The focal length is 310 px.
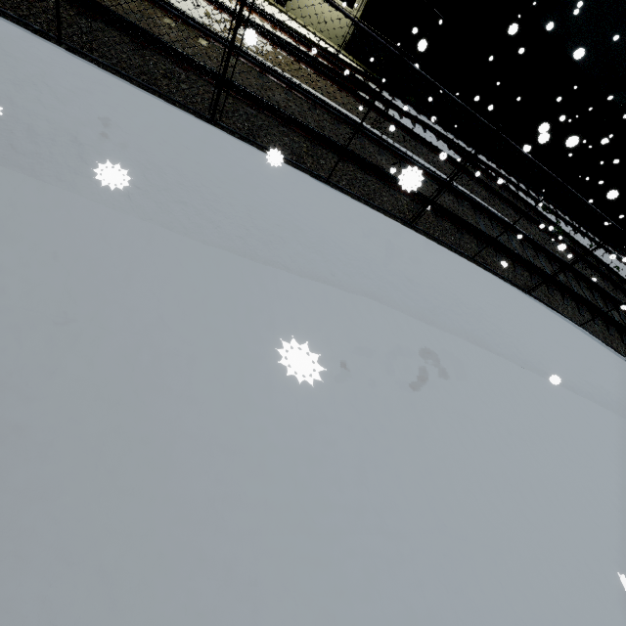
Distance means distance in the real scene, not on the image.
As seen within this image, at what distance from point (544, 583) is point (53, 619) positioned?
3.73 meters

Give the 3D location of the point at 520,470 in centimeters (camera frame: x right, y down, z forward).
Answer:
(238, 181, 358)

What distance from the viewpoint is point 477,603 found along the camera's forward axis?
2.44 m

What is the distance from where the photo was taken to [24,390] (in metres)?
1.85

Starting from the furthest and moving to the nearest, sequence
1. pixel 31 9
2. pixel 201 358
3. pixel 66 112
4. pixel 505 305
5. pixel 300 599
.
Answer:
pixel 505 305 → pixel 31 9 → pixel 66 112 → pixel 201 358 → pixel 300 599

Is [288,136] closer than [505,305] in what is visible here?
Yes

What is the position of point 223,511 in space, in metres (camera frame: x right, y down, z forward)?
(-0.57, 1.26, 1.99)

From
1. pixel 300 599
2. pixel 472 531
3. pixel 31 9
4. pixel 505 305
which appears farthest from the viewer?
pixel 505 305

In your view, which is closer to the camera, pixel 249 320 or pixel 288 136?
pixel 249 320

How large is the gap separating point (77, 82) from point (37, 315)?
3634 mm

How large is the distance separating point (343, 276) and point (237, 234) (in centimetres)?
158

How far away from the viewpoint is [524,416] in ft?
14.0

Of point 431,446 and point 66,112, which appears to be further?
point 66,112

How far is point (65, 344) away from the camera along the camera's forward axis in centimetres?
209

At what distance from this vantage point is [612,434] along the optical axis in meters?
5.24

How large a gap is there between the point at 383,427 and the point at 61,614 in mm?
2413

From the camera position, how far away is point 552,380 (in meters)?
5.00

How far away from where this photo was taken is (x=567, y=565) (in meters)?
3.10

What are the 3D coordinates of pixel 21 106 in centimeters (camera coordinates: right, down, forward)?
(-321, -228, 345)

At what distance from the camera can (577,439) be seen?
15.0 feet

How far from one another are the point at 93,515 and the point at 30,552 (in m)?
0.26

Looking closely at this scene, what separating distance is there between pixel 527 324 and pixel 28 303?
795cm

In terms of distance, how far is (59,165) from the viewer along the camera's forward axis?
3.29 meters
